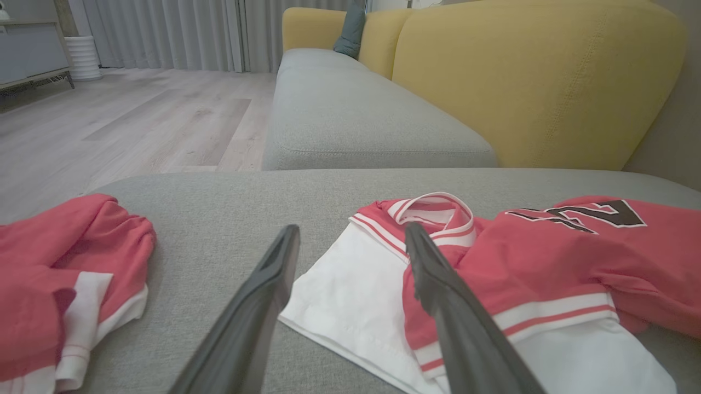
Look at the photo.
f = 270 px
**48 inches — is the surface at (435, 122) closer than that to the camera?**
yes

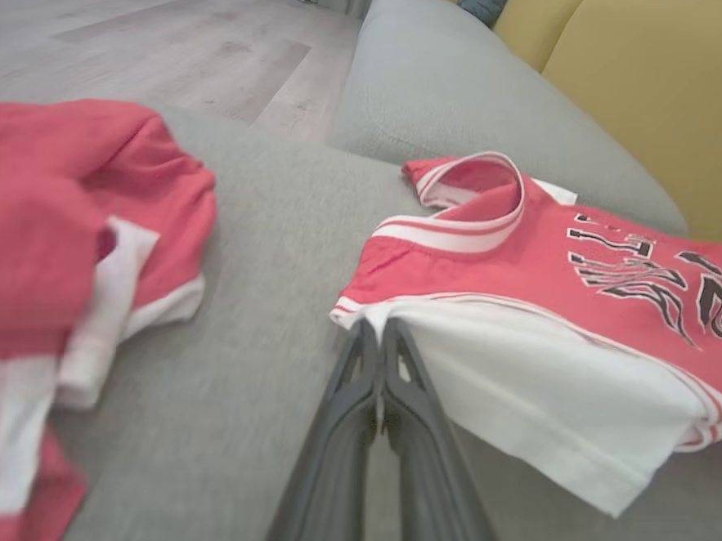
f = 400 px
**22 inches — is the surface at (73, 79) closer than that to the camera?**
no

